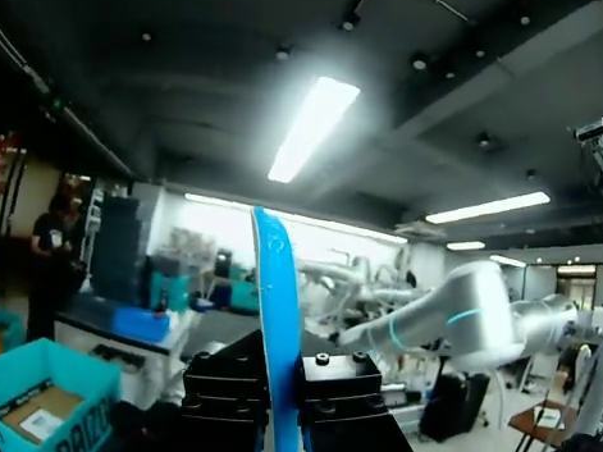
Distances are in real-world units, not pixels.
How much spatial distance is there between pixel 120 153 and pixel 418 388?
556.2 centimetres

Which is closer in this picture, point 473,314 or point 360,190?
point 473,314

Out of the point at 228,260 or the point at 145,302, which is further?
the point at 228,260

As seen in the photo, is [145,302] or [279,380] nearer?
[279,380]

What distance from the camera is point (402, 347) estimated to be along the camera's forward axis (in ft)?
1.515

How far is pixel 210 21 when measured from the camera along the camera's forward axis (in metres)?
1.900

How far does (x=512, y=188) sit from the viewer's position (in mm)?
3407

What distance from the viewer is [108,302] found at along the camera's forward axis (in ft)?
4.053

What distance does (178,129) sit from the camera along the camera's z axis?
431.0 cm

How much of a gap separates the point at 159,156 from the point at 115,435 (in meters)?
6.188

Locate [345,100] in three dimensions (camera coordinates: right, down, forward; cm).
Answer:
(31.1, -87.6, 173.2)

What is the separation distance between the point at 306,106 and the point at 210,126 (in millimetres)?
2809

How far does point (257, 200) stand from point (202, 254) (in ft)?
6.089

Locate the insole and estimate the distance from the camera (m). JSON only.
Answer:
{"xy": [274, 305], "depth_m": 0.093}

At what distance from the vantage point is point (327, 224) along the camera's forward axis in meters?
6.444

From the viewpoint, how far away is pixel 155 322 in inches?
49.61

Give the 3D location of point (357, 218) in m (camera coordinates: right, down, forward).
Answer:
(1.346, -0.186, 6.379)

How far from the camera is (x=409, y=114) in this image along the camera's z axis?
260.7 centimetres
